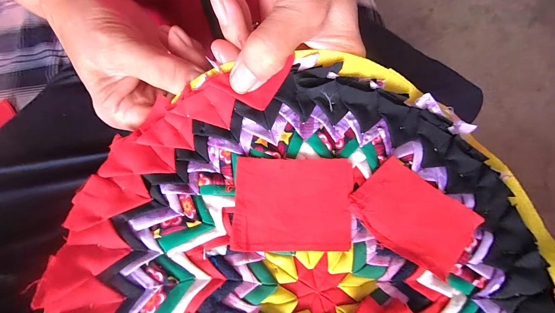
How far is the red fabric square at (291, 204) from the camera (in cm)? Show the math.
Edges: (233, 212), (351, 212)
Physical span ≈ 7.1 cm
Span in pixels = 351 - 233 = 118 px
Focal length ≈ 240 px
Distance = focal length · physical span / span in pixels = 240 · 7.1 / 118 = 14.4 cm
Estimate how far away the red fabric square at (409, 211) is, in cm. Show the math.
Edges: (361, 184), (464, 253)
Physical span ≈ 7.6 cm
Span in pixels = √((464 - 361)² + (253 - 184)²) = 124 px
Distance = focal length · physical span / span in pixels = 240 · 7.6 / 124 = 14.7 cm
